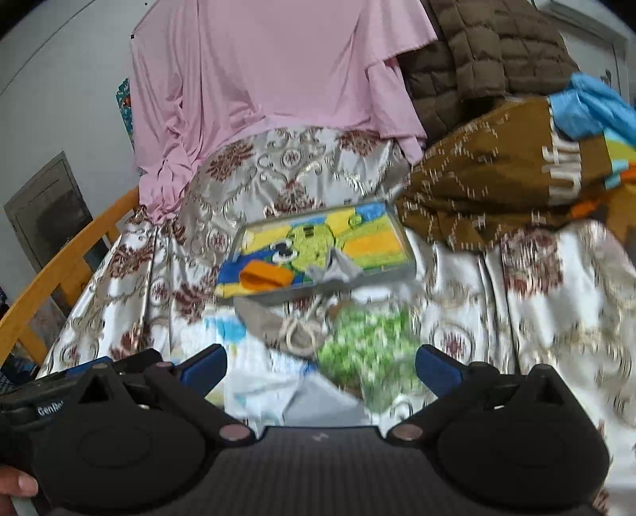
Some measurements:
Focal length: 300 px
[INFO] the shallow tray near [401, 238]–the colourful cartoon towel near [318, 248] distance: 17 cm
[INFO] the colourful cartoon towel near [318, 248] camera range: 61 cm
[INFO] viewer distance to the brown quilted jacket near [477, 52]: 46 cm
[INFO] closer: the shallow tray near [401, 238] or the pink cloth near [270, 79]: The shallow tray
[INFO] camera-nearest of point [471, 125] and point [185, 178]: Point [471, 125]
